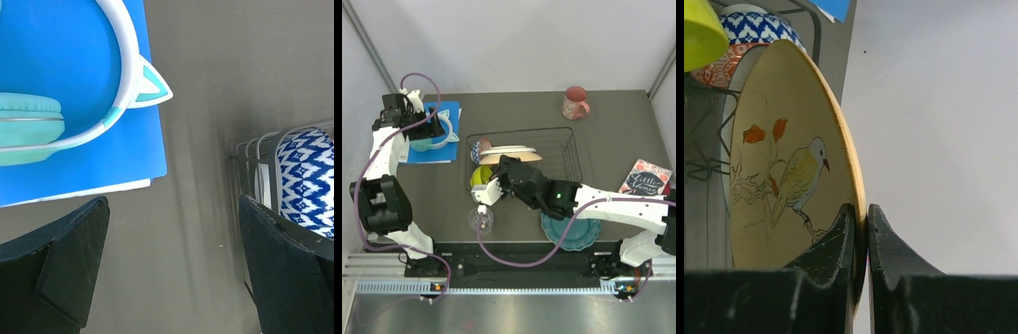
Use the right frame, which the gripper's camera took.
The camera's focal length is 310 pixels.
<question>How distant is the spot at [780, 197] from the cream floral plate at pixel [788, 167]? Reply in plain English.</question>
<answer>I get 2.5 centimetres.</answer>
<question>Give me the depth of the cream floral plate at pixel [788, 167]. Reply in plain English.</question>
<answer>About 21.7 centimetres from the camera.</answer>
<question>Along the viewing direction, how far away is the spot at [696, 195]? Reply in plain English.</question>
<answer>Around 39.2 centimetres.</answer>
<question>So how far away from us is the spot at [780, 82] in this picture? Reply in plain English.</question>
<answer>Maybe 20.5 centimetres.</answer>
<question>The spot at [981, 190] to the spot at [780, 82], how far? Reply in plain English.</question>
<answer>Looks like 52.2 centimetres.</answer>
